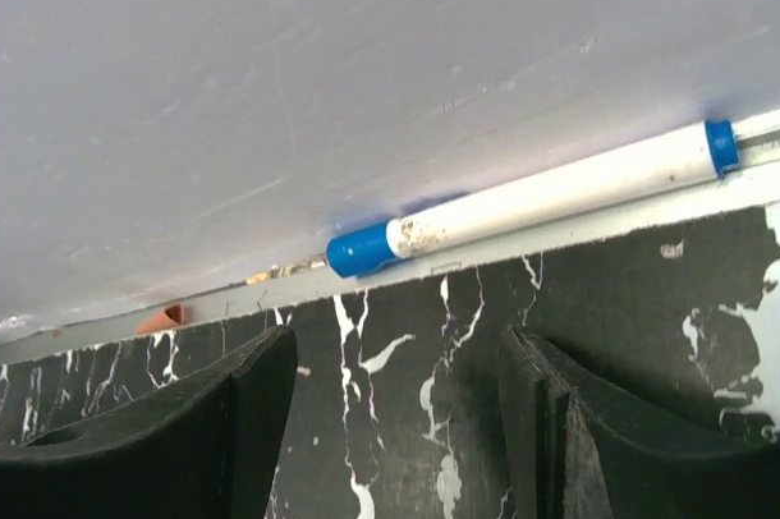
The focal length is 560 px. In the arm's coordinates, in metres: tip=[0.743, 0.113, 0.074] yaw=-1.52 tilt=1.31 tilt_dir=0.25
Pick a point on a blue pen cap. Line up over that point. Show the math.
Blue pen cap: pixel (717, 129)
Going straight down, the gripper lands at: (445, 352)
Error right in the image ≈ 0.084 m
Error up in the image ≈ 0.045 m
Image right, in the arm's axes = (cos(yaw), sin(yaw)) = (cos(-1.52), sin(-1.52)) = (0.051, -0.999)
Image up, in the arm's axes = (-sin(yaw), cos(yaw)) = (0.999, 0.051)
Move = error right · image right + error up · image up = 0.084 · (0.051, -0.999) + 0.045 · (0.999, 0.051) = (0.049, -0.082) m
Target = tip + move = (0.743, 0.113) + (0.049, -0.082) = (0.792, 0.031) m
Length of the move = √(0.049² + (-0.082)²) = 0.096 m
Already lined up (within 0.02 m)? 0.096 ≥ 0.02, so no
